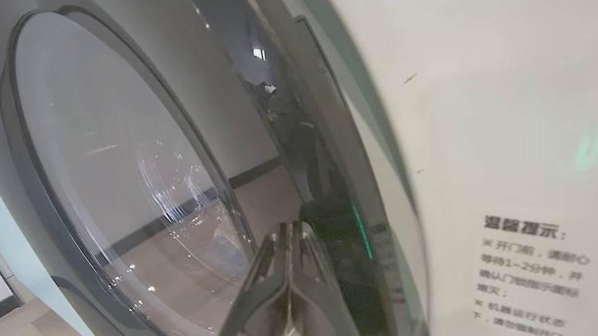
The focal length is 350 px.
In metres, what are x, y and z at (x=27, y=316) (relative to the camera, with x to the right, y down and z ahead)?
(-0.787, 0.427, 0.915)

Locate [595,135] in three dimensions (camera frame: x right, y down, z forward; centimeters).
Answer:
(6.3, -0.7, 7.2)

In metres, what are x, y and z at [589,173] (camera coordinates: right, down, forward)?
(0.064, 0.001, 0.075)

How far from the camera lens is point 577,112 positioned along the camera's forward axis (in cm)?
7.2

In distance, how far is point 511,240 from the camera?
9.1 cm

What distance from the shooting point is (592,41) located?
0.217 ft

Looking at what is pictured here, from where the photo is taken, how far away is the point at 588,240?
80 mm

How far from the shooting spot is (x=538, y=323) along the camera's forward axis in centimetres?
9.6

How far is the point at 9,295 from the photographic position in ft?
3.109

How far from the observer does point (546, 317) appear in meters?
0.093

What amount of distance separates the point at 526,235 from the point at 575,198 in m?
0.015

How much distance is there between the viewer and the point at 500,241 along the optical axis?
0.092m

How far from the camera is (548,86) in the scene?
73 millimetres

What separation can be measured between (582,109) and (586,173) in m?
0.015
